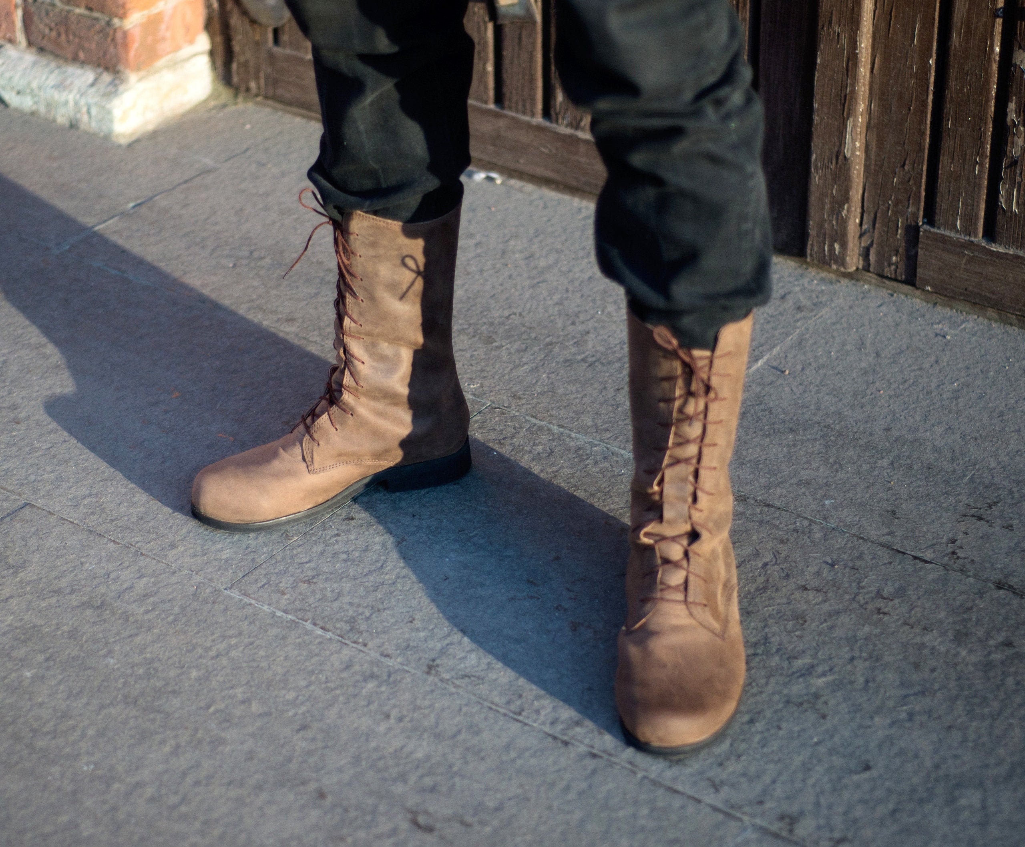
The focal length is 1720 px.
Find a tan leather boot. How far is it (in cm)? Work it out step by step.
Location: (681, 542)
Edge pixels: (672, 333), (674, 755)
Size in pixels = √((674 - 672)² + (755 - 333)²) = 422 px
Physical size ≈ 36.3 cm
Depth = focal length × physical size / size in pixels = 1720 × 36.3 / 422 = 148.0 cm
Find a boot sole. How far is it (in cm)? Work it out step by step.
Location: (358, 487)
Edge pixels: (198, 520), (469, 460)
Size in pixels = √((469 - 198)² + (520 - 460)²) = 278 px
Physical size ≈ 27.7 cm
Depth = focal length × physical size / size in pixels = 1720 × 27.7 / 278 = 171.4 cm
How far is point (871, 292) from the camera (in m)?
2.04
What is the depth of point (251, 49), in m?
2.49
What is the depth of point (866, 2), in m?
1.88
